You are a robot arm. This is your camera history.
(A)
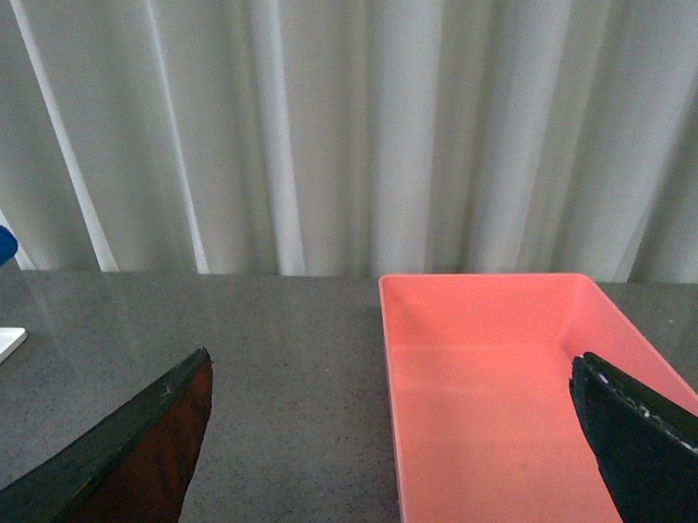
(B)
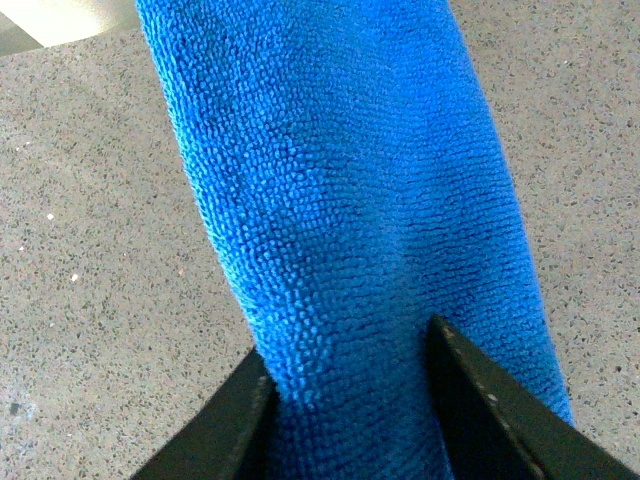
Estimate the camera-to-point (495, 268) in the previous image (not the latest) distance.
Approx. 68.5 cm
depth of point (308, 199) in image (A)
Approx. 63.9 cm
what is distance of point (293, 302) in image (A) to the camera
Approx. 63.8 cm
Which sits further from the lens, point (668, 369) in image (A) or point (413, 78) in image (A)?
Point (413, 78) in image (A)
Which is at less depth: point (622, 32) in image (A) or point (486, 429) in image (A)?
Point (486, 429) in image (A)
